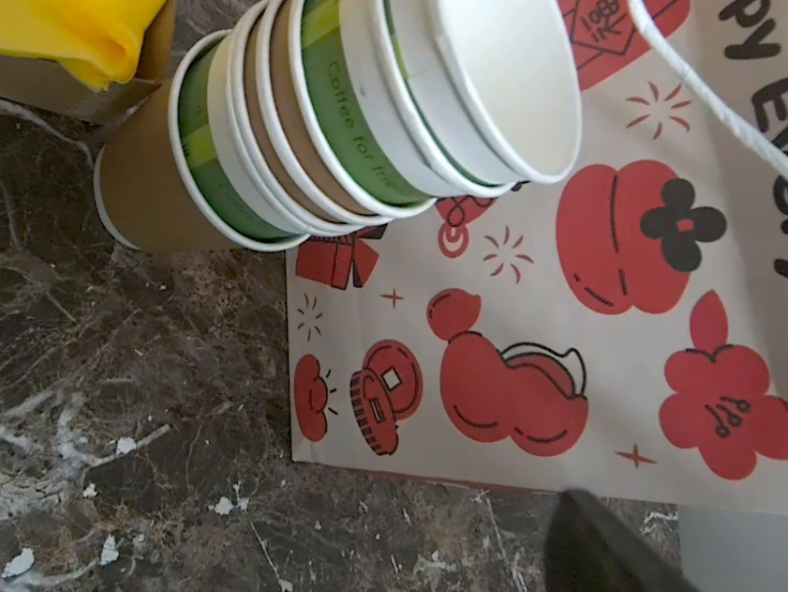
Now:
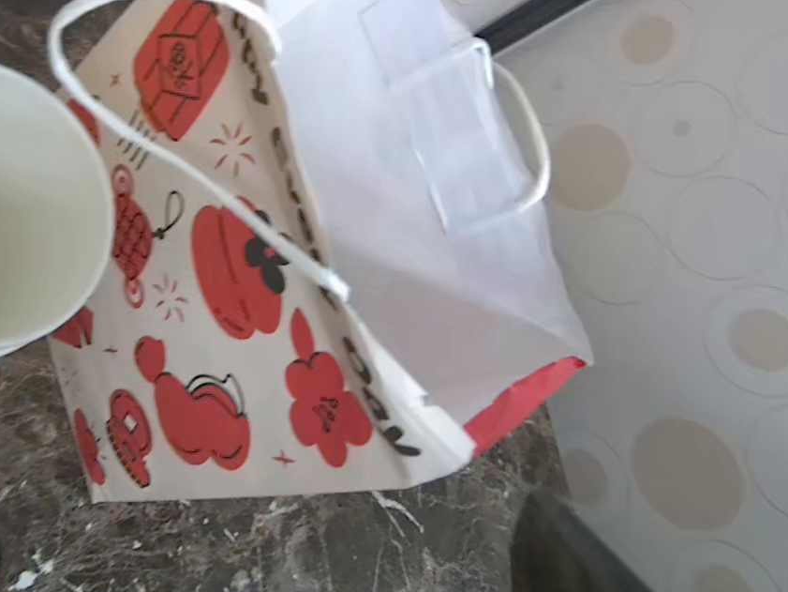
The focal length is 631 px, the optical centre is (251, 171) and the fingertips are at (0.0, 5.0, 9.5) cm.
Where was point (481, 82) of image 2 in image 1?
out of view
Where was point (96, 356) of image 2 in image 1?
[364, 300]
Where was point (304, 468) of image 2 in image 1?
[668, 472]
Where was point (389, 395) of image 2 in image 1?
out of view
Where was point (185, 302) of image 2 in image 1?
[530, 261]
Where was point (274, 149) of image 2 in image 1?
[746, 110]
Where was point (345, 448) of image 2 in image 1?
[752, 459]
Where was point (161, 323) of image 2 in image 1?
[484, 278]
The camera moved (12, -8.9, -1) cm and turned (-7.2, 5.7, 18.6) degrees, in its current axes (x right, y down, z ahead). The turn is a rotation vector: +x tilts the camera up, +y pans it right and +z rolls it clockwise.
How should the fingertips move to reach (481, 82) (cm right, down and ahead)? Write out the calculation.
In image 1: out of view, so can't triangulate
Estimated depth ≈ 29.9 cm
Right of the camera ≈ 10.9 cm
Down from the camera ≈ -4.0 cm
From the fingertips = (right, down, depth) − fingertips = (10.9, -4.0, 29.9) − (0.0, 5.0, 9.5) = (10.9, -9.0, 20.4) cm
Between the fingers? no
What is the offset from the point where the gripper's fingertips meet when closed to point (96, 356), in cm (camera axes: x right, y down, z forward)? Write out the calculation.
In image 1: (364, 300)
Lens distortion: small
With the camera's turn undone = (364, 300) rotated by (7.2, -5.7, -18.6) degrees = (322, 188)
Disparity in x = 322 − 96 = 226 px
Pixels from centre = 322 − 251 = 71 px
Depth = (focal length × move right − pixels from centre × move ahead) / disparity = (631 × 12 − 71 × (-1)) / 226 = (7572 − (-71)) / 226 = 7643 / 226 = 33.8 cm
Right of the camera ≈ -8.3 cm
Down from the camera ≈ 9.3 cm
From the fingertips = (right, down, depth) − fingertips = (-8.3, 9.3, 33.8) − (0.0, 5.0, 9.5) = (-8.3, 4.3, 24.3) cm
Between the fingers? no
